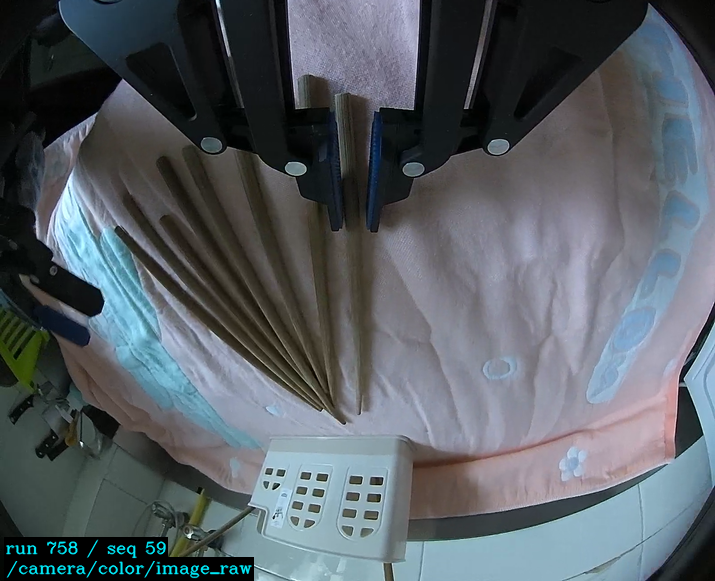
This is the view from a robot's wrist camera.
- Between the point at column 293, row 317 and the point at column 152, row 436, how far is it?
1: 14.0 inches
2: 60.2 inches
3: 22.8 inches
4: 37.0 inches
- 3
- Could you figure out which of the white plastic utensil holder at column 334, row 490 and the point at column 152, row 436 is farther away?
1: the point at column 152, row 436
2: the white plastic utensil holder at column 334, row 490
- 1
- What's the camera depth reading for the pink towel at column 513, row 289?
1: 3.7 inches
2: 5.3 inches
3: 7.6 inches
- 2
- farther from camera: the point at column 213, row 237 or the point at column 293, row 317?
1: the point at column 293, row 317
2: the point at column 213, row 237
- 1
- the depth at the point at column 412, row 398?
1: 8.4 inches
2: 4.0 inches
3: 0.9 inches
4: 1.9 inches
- 1
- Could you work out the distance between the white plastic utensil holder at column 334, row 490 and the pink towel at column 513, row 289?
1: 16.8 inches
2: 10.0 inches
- 2
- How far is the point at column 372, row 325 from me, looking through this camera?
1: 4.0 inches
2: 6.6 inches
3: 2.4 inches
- 2
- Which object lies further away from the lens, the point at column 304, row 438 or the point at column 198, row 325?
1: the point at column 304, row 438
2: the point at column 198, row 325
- 1
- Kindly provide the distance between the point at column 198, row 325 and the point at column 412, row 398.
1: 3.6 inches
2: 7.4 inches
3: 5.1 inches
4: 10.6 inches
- 2
